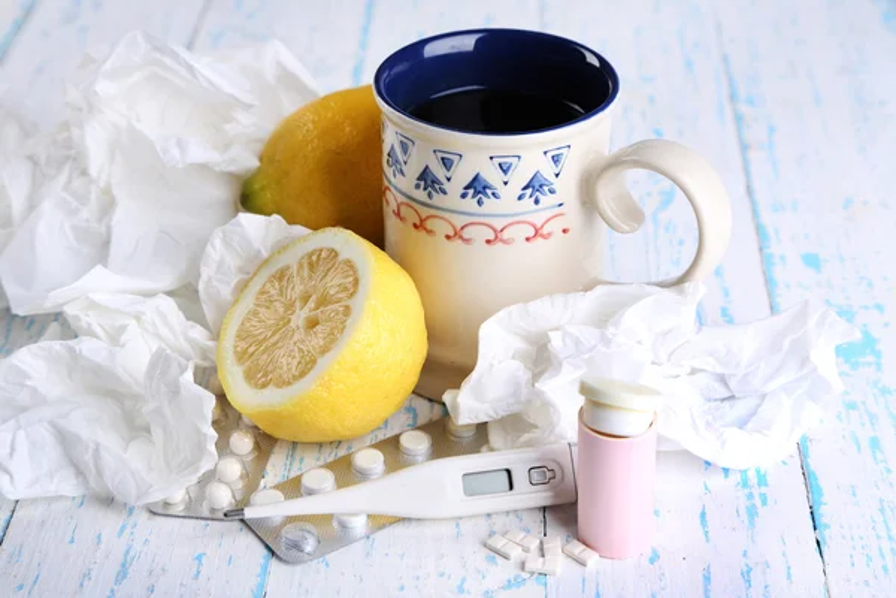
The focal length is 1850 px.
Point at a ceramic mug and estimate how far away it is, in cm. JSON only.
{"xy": [514, 184], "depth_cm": 63.2}
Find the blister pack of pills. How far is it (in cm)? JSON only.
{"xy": [351, 474], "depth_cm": 64.1}
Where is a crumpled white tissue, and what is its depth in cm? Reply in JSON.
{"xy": [663, 355], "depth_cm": 65.8}
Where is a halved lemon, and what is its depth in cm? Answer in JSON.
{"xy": [323, 340], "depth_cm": 62.9}
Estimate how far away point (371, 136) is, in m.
0.706
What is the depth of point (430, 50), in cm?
67.4
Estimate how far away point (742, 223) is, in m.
0.781
